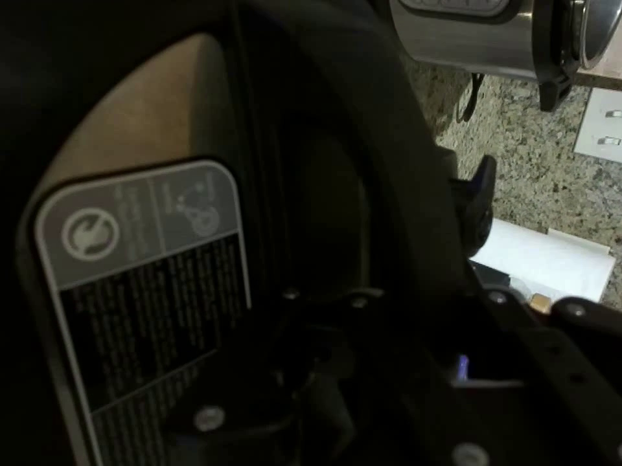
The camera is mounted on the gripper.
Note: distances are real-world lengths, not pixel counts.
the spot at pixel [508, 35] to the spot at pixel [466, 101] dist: 0.372 m
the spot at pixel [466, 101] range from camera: 0.729 m
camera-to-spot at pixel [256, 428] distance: 0.086 m
